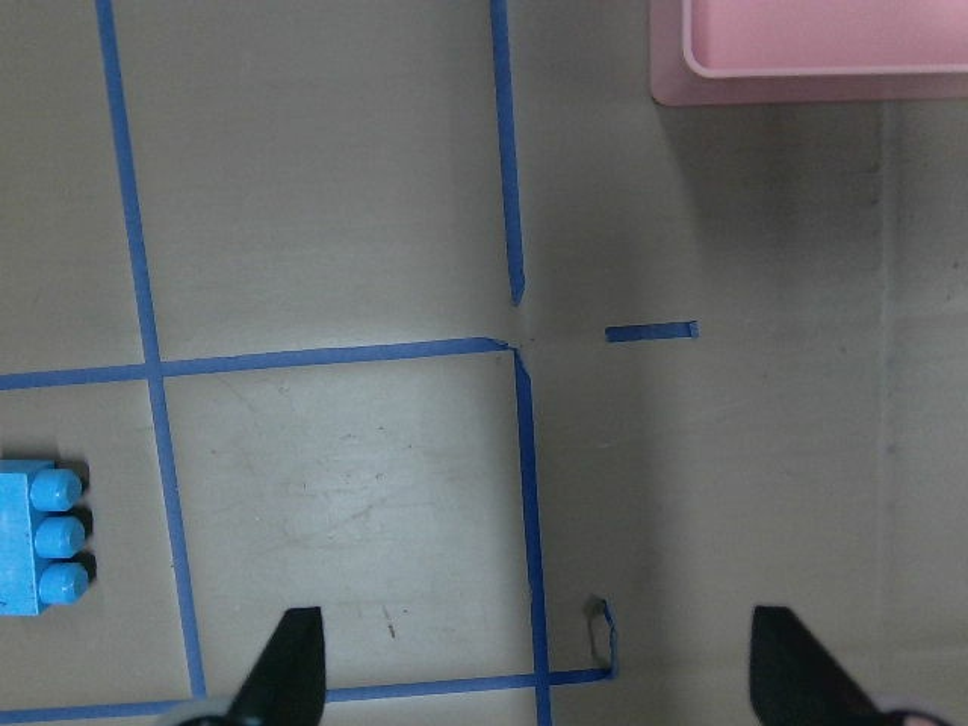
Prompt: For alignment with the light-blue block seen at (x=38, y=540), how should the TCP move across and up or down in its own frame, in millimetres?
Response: The gripper should go 301 mm left and 86 mm down.

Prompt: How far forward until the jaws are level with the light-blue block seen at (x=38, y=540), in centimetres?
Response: Approximately 27.4 cm.

